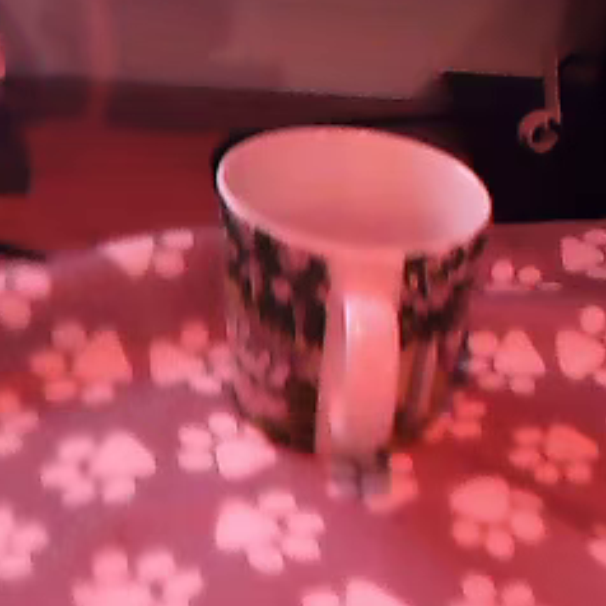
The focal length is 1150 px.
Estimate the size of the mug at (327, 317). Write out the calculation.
Physical span ≈ 10.7 cm
Opposite edges: (300, 447), (367, 131)
Span in pixels = √((367 − 300)² + (447 − 131)²) = 323 px
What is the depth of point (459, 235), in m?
0.36
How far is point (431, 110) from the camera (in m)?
0.61
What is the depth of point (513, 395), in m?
0.41
